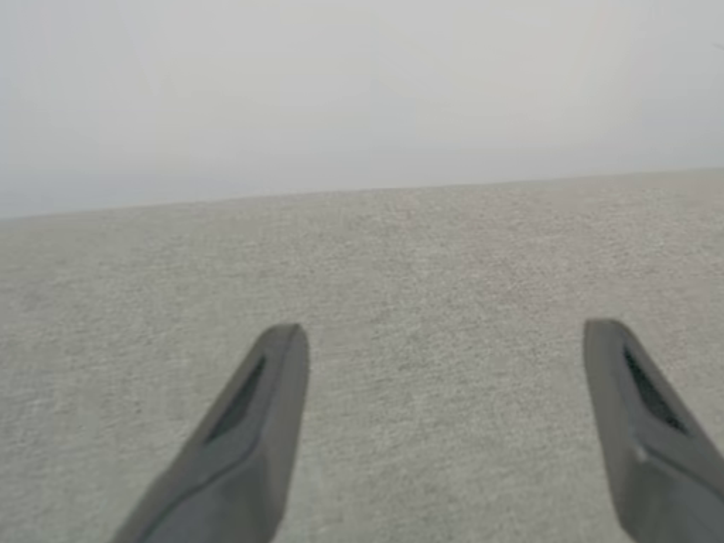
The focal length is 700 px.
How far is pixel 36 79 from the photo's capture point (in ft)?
1.468

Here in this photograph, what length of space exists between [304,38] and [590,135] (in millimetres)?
250

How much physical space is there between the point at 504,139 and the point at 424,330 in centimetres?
32.7

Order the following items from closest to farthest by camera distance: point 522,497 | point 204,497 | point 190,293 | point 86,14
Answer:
point 204,497, point 522,497, point 190,293, point 86,14

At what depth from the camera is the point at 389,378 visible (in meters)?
0.233

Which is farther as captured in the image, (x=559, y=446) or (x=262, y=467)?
(x=559, y=446)

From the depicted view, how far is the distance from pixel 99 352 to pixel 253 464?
18.9 cm

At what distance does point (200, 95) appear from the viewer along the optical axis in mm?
471

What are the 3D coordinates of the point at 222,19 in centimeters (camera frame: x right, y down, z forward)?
(-8.9, -16.2, 44.4)

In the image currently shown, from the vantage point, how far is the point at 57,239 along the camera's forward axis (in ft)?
1.016

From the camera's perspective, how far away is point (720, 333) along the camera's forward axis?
0.237 meters

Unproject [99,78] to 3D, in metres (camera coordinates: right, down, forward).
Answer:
(-0.166, -0.123, 0.453)

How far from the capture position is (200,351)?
250mm

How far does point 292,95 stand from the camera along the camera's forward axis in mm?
483

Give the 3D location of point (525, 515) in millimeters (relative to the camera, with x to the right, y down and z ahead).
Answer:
(45, 68, 193)

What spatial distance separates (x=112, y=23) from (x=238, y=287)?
24.8 cm

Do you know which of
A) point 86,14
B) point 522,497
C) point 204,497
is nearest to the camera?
point 204,497

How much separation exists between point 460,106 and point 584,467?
36.1 centimetres

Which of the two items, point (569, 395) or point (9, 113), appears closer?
point (569, 395)

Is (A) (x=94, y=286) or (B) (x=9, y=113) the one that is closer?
(A) (x=94, y=286)

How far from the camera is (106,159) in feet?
1.591

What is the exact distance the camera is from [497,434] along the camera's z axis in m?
0.213

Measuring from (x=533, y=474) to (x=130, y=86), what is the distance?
1.222 ft
